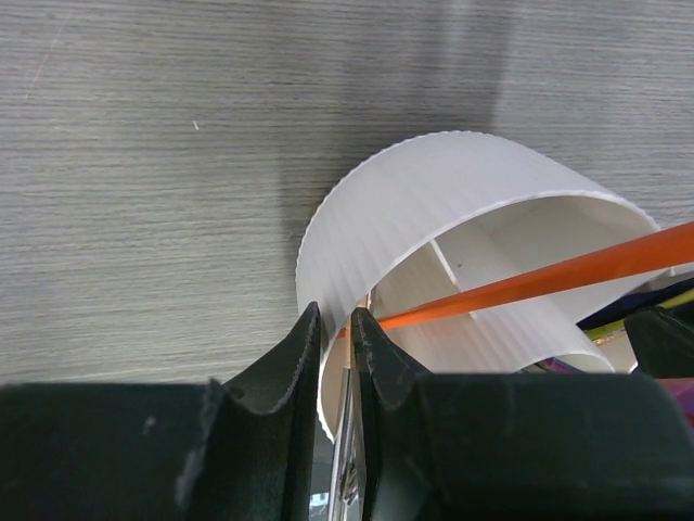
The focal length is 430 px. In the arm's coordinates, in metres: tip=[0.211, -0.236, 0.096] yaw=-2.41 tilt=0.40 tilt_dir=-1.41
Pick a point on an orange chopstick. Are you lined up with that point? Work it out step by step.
Orange chopstick: pixel (666, 249)
Spot straight below the gripper: (325, 278)
Offset right in the picture ≈ 0.056 m
Offset up in the picture ≈ 0.052 m
Picture right, in the arm's axes = (cos(yaw), sin(yaw)) = (cos(-2.41), sin(-2.41)) = (-0.744, -0.668)
Picture up, in the arm's axes = (-sin(yaw), cos(yaw)) = (0.668, -0.744)
Move = offset right * picture right + offset up * picture up = 0.056 * (-0.744, -0.668) + 0.052 * (0.668, -0.744) = (-0.007, -0.076) m
Goal = tip + move = (0.211, -0.236) + (-0.007, -0.076) = (0.204, -0.312) m
Distance to move = sqrt((-0.007)^2 + (-0.076)^2) = 0.076 m
Lined up (within 0.02 m)? 0.076 >= 0.02, so no
